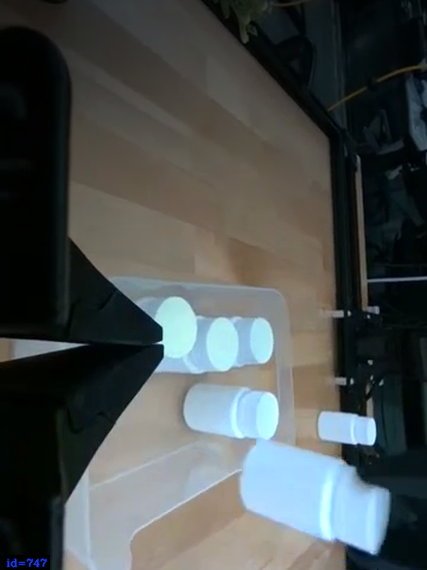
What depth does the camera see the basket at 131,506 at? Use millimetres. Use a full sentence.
As far as I can tell, the basket at 131,506 is 275 mm from the camera.
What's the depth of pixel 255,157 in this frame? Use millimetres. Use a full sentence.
From where the picture was taken, pixel 255,157 is about 467 mm away.
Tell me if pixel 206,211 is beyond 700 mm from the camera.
no
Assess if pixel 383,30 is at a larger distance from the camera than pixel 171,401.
yes
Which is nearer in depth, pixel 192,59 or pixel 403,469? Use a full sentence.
From the camera's viewpoint, the closer of pixel 192,59 and pixel 403,469 is pixel 403,469.
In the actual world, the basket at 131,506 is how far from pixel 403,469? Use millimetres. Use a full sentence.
The actual distance between the basket at 131,506 and pixel 403,469 is close to 192 mm.
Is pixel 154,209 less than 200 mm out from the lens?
no
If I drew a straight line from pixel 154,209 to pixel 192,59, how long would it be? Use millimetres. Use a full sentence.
Measured point to point, pixel 154,209 and pixel 192,59 are 172 mm apart.
